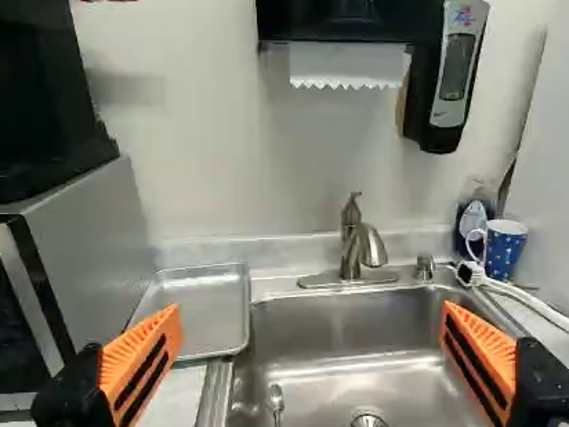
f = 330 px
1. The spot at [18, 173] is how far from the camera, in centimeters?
45.0
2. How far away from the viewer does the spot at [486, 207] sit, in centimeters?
80.0
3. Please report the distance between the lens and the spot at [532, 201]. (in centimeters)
72.1
